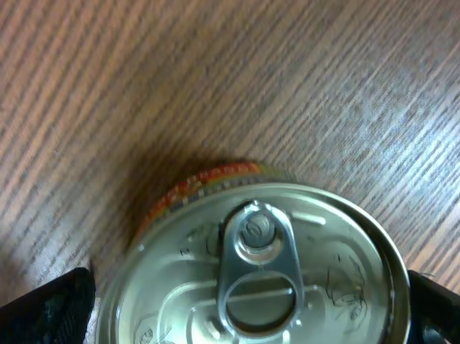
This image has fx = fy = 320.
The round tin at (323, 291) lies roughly 0.026 m from the fingertips.
